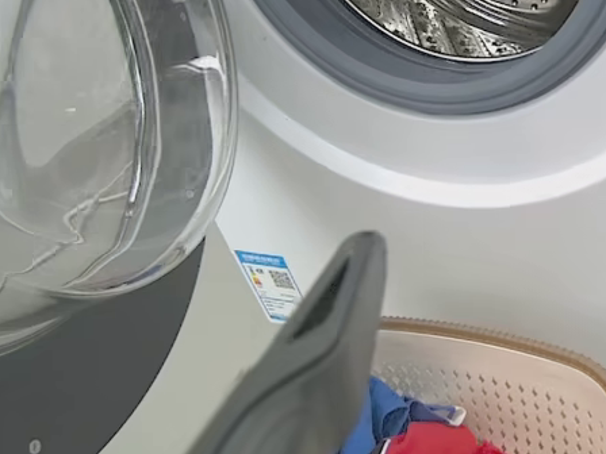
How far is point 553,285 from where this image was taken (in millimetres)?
575

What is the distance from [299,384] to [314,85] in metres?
0.55

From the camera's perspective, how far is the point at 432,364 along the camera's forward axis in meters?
0.61

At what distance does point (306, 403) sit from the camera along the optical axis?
0.09 meters

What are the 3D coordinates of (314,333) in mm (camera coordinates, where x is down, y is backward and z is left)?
(14, -93, -2)

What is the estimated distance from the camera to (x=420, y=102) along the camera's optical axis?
557 millimetres

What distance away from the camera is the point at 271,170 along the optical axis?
0.69 meters

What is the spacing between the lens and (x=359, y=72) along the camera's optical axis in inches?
22.83

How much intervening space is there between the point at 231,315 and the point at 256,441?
0.91 meters

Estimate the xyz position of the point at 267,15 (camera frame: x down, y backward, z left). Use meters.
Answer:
(-0.181, -0.595, 0.029)

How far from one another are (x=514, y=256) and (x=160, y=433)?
476 mm

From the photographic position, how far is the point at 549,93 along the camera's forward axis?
0.48m

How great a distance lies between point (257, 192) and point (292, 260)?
3.51 inches

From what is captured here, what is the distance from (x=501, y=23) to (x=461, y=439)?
0.55 meters

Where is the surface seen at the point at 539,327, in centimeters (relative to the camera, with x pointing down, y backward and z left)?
(9.9, -61.9, -22.3)

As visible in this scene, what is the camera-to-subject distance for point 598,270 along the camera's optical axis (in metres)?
0.54

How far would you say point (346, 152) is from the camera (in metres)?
0.64

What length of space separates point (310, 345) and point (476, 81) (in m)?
0.47
